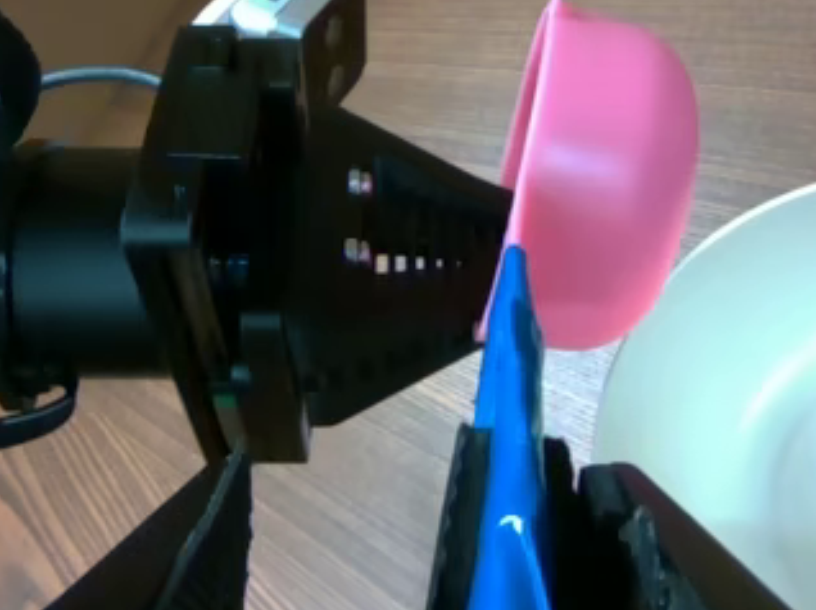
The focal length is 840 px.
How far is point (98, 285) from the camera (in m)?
0.176
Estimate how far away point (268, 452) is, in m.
0.205
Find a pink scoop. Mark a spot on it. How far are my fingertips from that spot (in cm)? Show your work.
Where the fingertips would meet: at (423, 501), depth: about 9.5 cm
Pink scoop: at (601, 134), depth: about 15.4 cm
Forward = object depth - fingertip depth = 15.4 - 9.5 = 5.9 cm
Right of the fingertips: about 3.3 cm
Down from the fingertips: about -4.6 cm
Straight-line distance = sqrt(forward^2 + right^2 + down^2) = sqrt(5.9^2 + 3.3^2 + (-4.6)^2) = 8.2 cm
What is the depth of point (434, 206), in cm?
20.5
